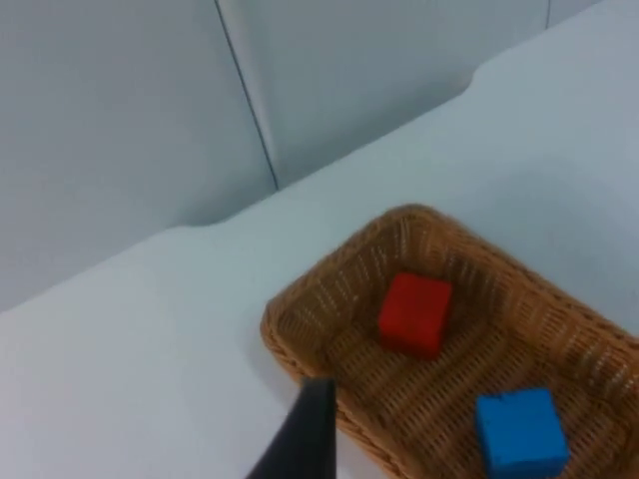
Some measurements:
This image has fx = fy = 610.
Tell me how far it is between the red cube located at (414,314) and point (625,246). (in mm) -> 229
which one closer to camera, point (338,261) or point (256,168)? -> point (338,261)
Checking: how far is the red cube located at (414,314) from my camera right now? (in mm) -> 482
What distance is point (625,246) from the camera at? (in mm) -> 567
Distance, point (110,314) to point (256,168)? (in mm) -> 218
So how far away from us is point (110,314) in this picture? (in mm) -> 609
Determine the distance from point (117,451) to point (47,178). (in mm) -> 249
